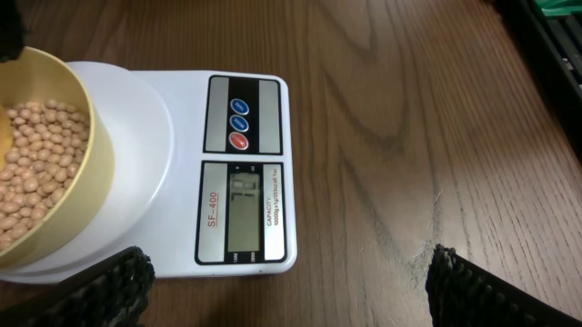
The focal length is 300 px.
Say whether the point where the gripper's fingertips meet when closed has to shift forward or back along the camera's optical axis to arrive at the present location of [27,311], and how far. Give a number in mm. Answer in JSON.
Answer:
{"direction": "back", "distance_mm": 38}

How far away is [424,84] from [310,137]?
0.123m

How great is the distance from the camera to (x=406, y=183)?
22.7cm

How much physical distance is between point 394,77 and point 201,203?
202 millimetres

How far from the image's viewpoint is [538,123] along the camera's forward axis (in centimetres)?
25.8

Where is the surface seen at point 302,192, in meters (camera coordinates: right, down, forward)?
(0.007, 0.021, 0.219)

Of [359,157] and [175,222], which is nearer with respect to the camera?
[175,222]

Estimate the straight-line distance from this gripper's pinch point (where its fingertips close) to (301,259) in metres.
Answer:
0.109

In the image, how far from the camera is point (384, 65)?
0.276 m

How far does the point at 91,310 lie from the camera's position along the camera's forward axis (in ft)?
0.232

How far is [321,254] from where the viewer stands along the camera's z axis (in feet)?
0.660

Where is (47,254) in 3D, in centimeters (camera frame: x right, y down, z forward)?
(-12.7, 4.7, 15.2)

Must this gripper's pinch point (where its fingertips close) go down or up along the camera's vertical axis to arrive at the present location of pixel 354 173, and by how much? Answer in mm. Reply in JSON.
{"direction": "up", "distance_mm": 27}

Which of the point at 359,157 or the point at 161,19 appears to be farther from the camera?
the point at 161,19

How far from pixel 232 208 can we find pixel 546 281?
0.220m

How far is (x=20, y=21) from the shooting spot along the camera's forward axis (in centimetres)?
14.3

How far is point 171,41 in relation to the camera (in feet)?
0.902

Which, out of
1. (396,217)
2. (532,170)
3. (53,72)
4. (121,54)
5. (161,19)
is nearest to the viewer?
(53,72)

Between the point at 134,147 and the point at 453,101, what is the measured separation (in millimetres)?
260

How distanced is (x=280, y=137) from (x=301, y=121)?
0.034m

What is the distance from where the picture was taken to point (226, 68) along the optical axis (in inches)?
10.41

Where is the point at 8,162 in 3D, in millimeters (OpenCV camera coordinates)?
(-162, -1, 166)

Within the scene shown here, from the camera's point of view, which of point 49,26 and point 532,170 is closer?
point 532,170

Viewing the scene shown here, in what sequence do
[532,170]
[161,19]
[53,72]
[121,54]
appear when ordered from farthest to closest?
1. [161,19]
2. [121,54]
3. [532,170]
4. [53,72]

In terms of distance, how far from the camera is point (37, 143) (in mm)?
173

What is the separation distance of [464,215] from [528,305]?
0.174m

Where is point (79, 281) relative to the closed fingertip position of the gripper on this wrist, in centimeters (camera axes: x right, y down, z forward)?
(-5.0, -0.6, -2.6)
